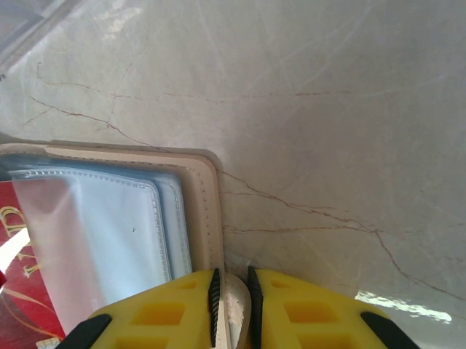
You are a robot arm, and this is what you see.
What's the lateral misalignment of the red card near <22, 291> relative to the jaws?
8.5 cm to the left, roughly.
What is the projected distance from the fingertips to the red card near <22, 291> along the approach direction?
1.4 cm or so.
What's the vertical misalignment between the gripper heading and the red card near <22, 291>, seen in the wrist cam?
Offset is 2.0 cm down.
